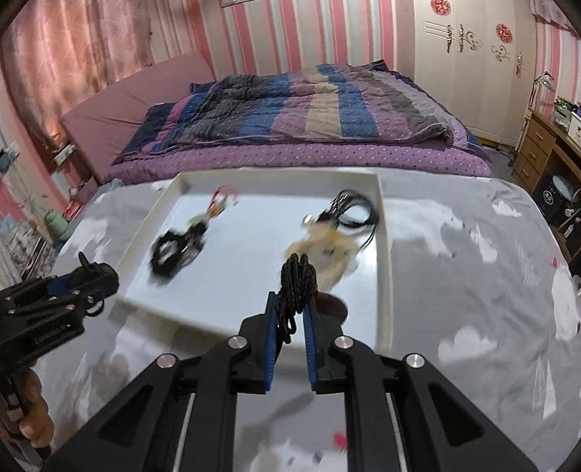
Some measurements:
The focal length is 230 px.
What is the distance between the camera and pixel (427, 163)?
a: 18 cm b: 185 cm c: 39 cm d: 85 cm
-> d
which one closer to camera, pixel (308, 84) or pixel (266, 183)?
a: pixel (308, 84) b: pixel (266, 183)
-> b
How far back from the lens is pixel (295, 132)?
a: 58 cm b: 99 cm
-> b
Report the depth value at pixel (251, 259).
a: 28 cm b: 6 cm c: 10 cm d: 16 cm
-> a
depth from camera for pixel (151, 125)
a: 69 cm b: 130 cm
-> b
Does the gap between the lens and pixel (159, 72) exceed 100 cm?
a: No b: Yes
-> b
